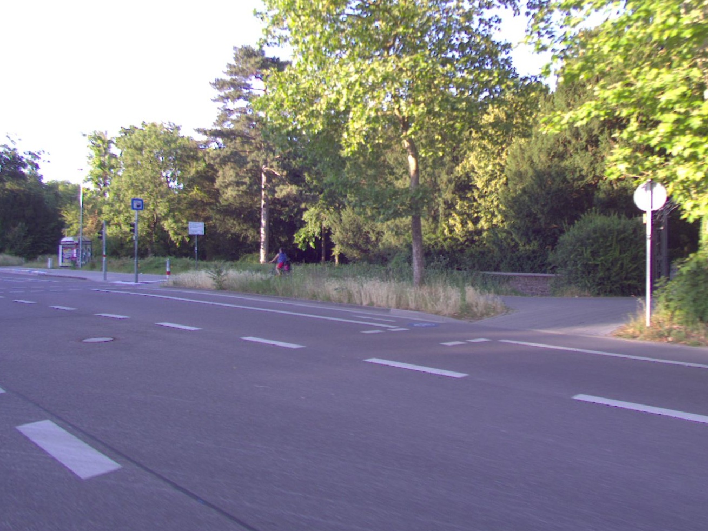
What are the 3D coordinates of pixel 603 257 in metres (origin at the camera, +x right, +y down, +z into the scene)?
(9.83, -0.30, 20.65)

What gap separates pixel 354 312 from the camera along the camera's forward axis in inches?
608

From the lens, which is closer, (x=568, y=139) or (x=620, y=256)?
(x=620, y=256)

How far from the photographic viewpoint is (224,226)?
246 feet

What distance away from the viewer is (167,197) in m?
67.4

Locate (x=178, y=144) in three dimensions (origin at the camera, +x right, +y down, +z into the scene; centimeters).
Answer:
(-2074, -1404, 6501)

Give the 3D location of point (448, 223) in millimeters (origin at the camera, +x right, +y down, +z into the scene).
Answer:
(6808, -2983, 38415)

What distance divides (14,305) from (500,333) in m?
14.2

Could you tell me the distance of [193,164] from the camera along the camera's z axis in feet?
230

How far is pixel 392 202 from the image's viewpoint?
15901 millimetres

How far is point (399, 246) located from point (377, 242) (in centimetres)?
900

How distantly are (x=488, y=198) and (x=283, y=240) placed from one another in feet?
138

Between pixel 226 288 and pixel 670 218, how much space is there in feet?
70.4

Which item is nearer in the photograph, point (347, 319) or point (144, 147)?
point (347, 319)

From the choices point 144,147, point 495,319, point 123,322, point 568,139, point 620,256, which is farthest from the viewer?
point 144,147

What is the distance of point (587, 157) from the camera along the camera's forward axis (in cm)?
2725

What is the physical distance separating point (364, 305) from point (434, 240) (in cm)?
2234

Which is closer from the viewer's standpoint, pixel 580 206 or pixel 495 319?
pixel 495 319

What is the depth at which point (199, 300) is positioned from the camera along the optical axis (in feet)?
60.2

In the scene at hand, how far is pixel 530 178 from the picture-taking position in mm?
30018

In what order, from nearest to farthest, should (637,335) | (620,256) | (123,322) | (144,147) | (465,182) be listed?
(637,335) < (123,322) < (620,256) < (465,182) < (144,147)

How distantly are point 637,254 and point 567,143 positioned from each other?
11285 mm

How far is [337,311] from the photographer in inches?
603
